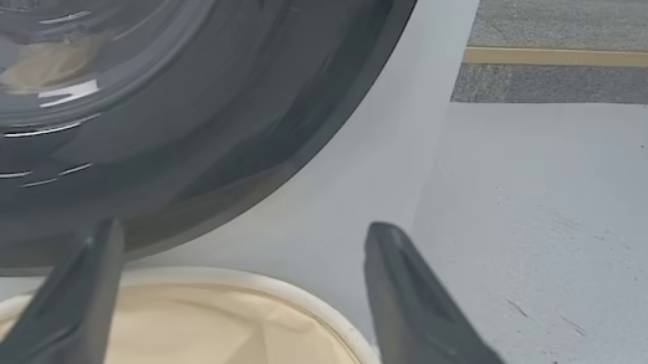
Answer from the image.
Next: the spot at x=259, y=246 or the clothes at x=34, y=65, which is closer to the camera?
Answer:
clothes at x=34, y=65
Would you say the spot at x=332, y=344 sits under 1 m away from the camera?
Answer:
yes
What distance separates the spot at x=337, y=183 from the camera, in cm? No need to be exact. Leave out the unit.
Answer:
45
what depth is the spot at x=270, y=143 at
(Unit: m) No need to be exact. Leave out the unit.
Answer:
0.37
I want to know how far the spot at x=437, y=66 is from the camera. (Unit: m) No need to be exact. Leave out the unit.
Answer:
0.41
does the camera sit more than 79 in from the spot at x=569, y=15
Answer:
no
